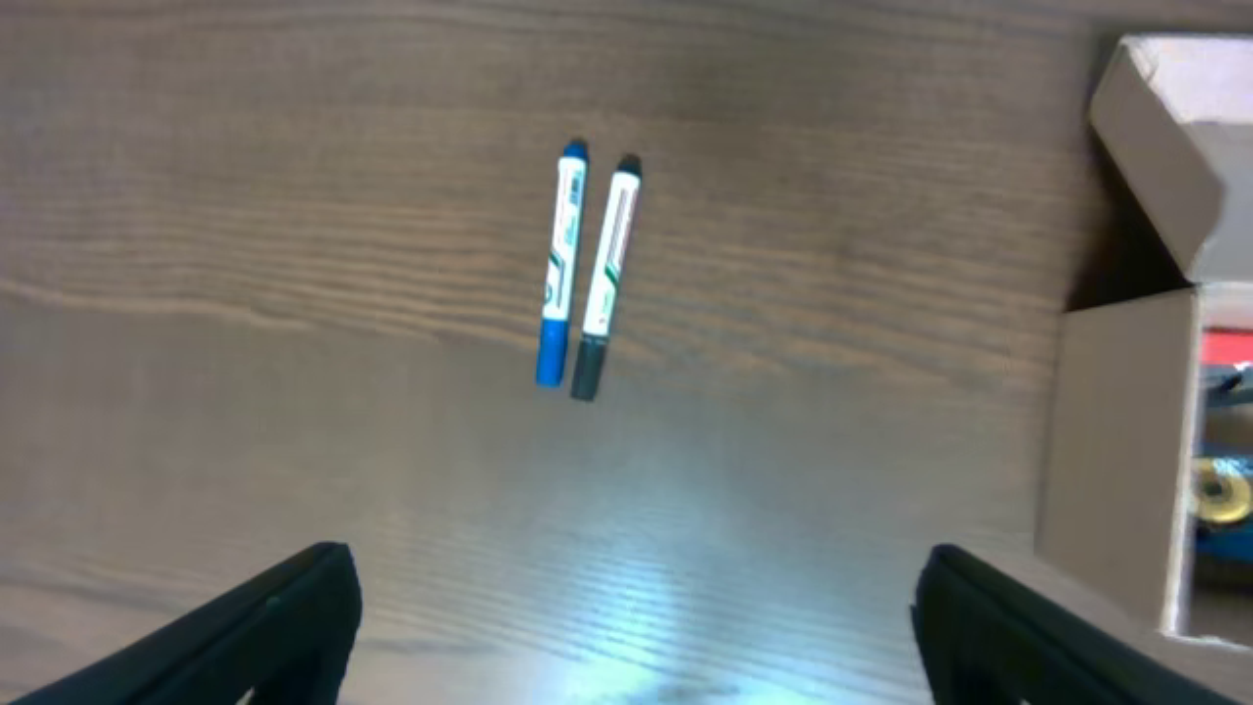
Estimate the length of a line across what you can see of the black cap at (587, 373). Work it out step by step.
Real span ≈ 3.7 cm
Edge pixels: (582, 400), (595, 337)
Span in pixels = √((595 − 582)² + (400 − 337)²) = 64 px
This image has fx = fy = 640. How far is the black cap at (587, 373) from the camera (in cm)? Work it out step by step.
Distance from the camera = focal length × real span ÷ span in pixels = 640 × 3.7 ÷ 64 = 37.0 cm
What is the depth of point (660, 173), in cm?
37.2
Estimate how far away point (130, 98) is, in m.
0.422
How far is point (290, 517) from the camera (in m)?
0.399
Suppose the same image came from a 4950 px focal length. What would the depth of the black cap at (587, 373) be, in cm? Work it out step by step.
Distance from the camera = focal length × real span ÷ span in pixels = 4950 × 3.7 ÷ 64 = 286.2 cm
